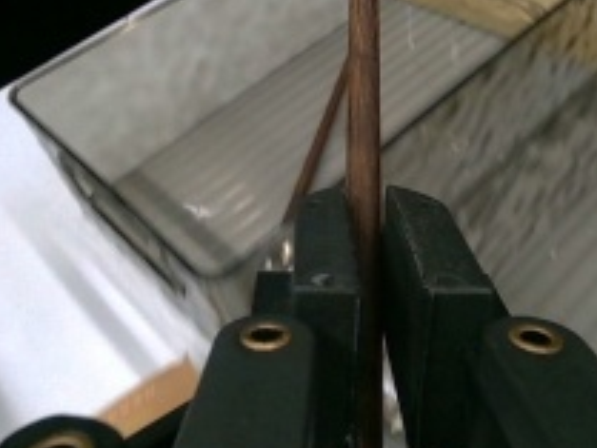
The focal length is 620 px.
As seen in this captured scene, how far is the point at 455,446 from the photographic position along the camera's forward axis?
0.251 ft

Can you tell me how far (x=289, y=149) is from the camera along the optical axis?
0.32 metres

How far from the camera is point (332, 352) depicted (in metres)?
0.07

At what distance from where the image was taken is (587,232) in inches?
10.33

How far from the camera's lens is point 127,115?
31.5cm

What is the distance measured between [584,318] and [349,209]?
179mm

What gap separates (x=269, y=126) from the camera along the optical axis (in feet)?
1.10

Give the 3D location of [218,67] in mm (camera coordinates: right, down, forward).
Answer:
(-44, -87, 338)

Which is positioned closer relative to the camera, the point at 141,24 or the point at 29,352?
the point at 29,352

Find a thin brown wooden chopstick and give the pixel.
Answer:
(361, 21)

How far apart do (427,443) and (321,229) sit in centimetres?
3.1

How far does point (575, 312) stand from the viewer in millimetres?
241

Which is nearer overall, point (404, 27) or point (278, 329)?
point (278, 329)

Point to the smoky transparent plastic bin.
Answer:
[187, 121]

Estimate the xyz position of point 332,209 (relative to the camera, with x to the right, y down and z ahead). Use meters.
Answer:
(0.005, -0.002, 0.094)

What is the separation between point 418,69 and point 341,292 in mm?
297

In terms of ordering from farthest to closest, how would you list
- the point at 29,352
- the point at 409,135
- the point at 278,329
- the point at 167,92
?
the point at 167,92, the point at 29,352, the point at 409,135, the point at 278,329

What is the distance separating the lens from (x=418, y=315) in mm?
75

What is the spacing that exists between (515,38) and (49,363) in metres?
0.23
